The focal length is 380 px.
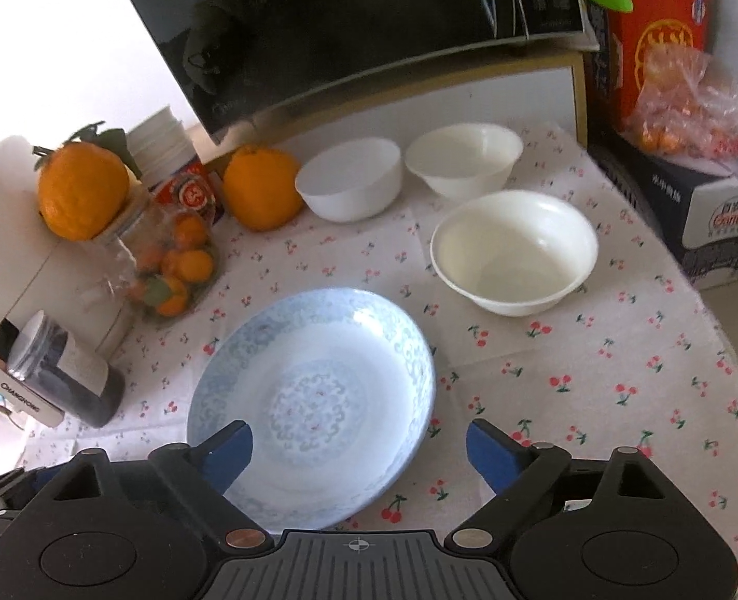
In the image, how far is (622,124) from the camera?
0.502 m

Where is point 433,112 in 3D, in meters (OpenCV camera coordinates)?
(0.079, -0.232, 0.433)

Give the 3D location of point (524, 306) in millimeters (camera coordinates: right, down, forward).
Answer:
(91, 3, 214)

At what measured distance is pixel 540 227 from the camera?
269 millimetres

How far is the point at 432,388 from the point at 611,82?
2.036ft

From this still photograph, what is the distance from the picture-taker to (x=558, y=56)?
0.373m

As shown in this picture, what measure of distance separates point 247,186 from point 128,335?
0.741 feet

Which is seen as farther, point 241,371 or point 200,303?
point 200,303

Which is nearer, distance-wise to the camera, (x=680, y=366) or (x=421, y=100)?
(x=680, y=366)

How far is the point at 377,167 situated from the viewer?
39.6 centimetres

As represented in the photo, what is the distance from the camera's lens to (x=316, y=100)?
449 mm

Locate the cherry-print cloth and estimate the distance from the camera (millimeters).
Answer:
[592,389], 204 millimeters

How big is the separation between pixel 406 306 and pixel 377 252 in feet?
0.245

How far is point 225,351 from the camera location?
0.925 ft

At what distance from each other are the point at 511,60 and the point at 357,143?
0.739 ft

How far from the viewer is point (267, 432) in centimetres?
25.4

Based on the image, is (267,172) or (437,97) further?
(437,97)

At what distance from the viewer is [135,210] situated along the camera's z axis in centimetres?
32.1
